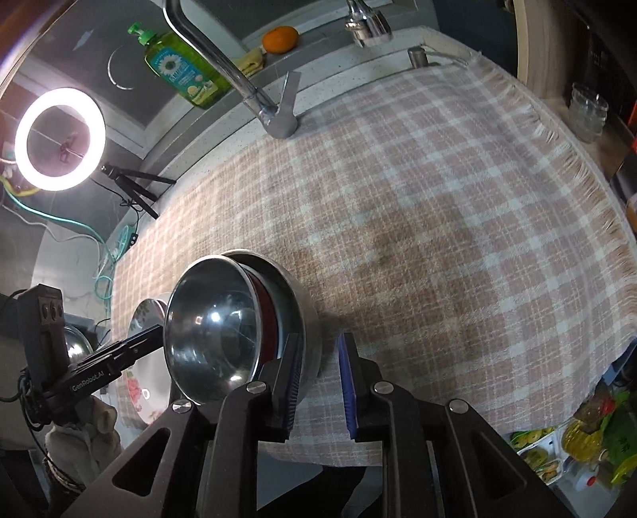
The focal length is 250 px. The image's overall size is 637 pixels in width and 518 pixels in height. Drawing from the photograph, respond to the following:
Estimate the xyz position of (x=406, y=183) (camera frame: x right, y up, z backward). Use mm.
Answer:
(82, 88, -212)

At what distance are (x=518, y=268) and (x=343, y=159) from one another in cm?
21.0

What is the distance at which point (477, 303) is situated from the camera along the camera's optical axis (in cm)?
16.4

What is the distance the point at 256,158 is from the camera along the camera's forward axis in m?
0.32

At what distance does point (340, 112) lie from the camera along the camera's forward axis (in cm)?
27.7

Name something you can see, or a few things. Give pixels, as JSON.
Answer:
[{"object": "larger steel bowl", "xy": [311, 318]}, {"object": "ring light", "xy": [59, 139]}, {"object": "orange", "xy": [280, 39]}, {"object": "soap bottle", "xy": [183, 71]}]

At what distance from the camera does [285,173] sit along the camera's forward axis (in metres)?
0.29

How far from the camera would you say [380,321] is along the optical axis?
0.20 m

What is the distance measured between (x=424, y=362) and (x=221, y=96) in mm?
557

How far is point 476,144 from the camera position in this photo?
0.19 m

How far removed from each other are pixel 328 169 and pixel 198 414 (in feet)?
0.85

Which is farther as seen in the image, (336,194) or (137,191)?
(137,191)

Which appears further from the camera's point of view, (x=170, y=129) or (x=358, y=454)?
(x=170, y=129)

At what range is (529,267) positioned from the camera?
0.15 meters

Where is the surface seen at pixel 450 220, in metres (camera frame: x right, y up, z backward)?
(0.113, 0.049, -0.188)

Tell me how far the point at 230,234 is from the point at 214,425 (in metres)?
0.27

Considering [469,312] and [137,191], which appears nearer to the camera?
[469,312]

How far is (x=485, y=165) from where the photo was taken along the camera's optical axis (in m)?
0.18
